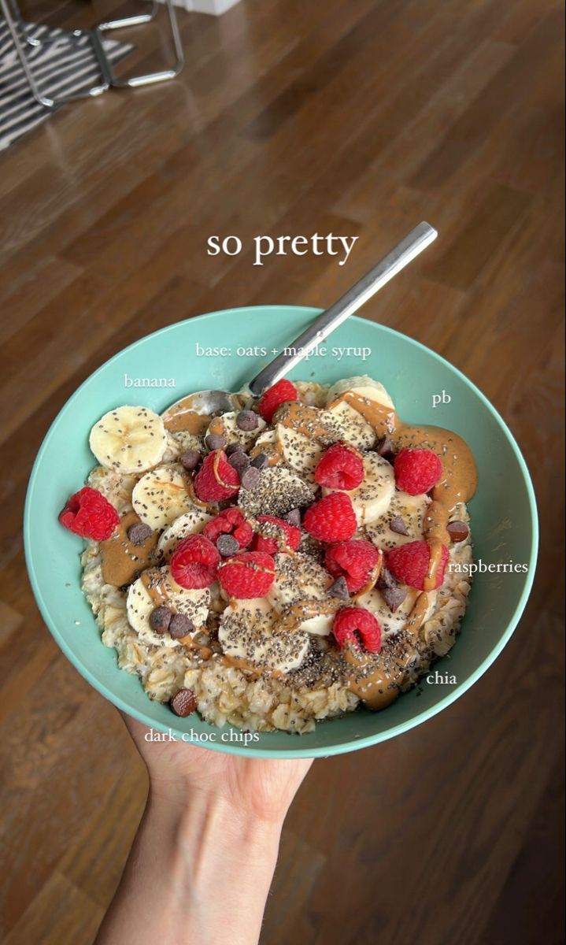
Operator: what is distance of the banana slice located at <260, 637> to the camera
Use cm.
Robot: 41.2 cm
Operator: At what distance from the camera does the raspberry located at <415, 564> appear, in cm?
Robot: 41.2 cm
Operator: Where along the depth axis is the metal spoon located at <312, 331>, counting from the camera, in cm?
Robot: 46.3 cm
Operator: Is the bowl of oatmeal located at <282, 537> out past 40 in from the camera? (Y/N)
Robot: N
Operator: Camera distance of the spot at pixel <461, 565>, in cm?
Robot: 43.9 cm
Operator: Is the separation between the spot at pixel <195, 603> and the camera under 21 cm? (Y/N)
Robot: N
